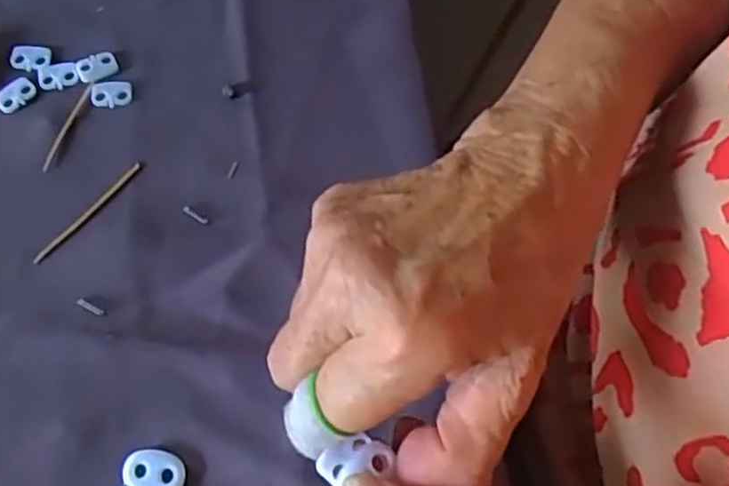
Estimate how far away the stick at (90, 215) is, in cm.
30.5
